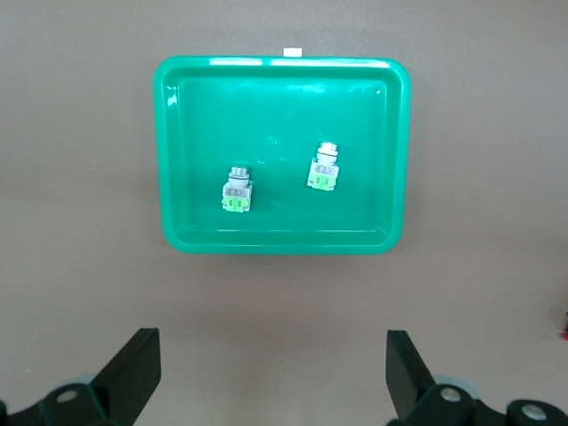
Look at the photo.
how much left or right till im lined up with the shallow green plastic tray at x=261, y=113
42 millimetres to the left
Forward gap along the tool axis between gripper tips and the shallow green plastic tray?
377 millimetres
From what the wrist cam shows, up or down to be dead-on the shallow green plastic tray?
up
